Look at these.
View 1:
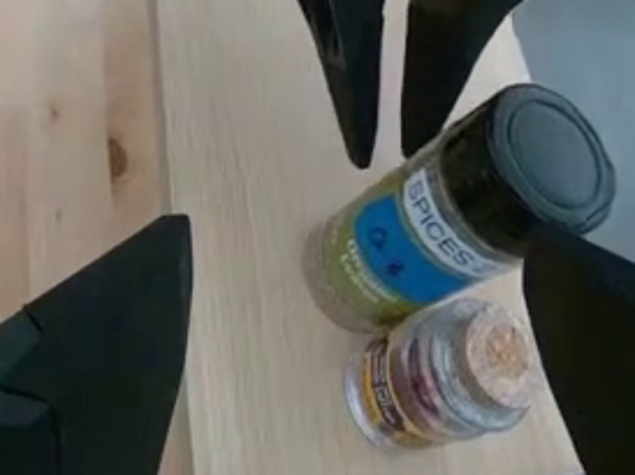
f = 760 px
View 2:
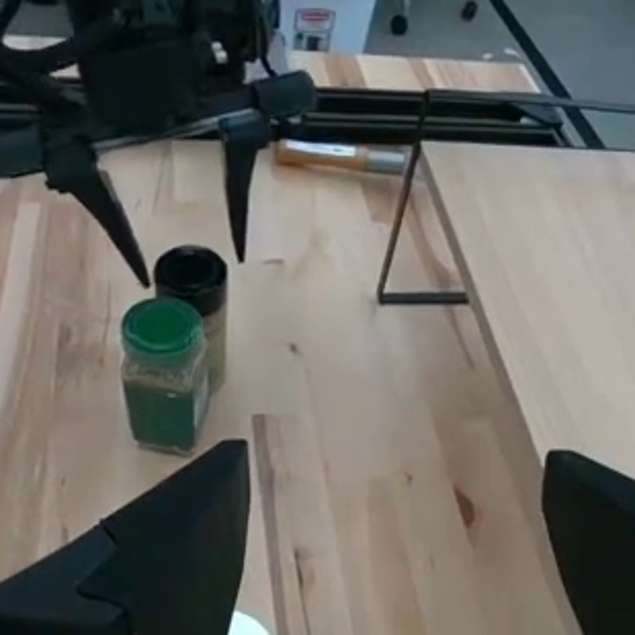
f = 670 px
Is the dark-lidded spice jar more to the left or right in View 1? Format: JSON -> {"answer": "right"}
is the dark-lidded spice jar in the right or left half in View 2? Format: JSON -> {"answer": "left"}
